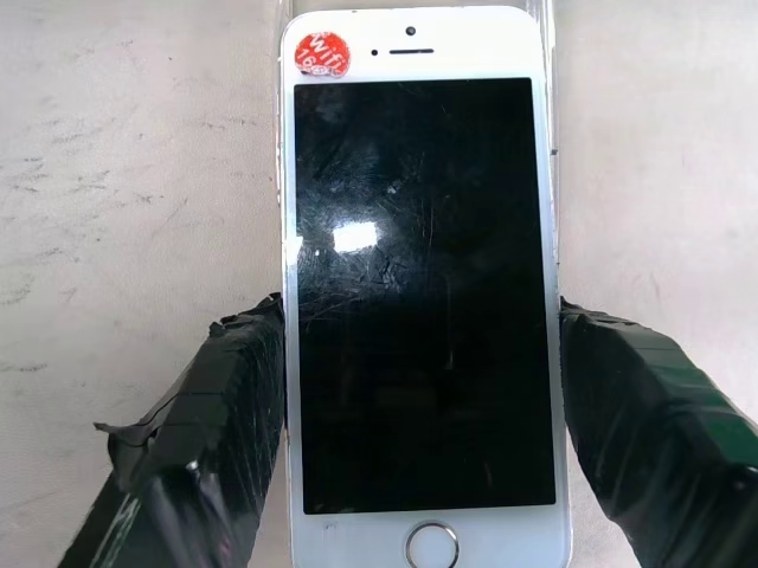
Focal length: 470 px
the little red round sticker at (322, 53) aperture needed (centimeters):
1.1
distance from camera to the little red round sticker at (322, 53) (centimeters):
9.5
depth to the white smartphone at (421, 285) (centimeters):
9.2
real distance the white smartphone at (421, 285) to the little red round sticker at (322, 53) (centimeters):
5.2
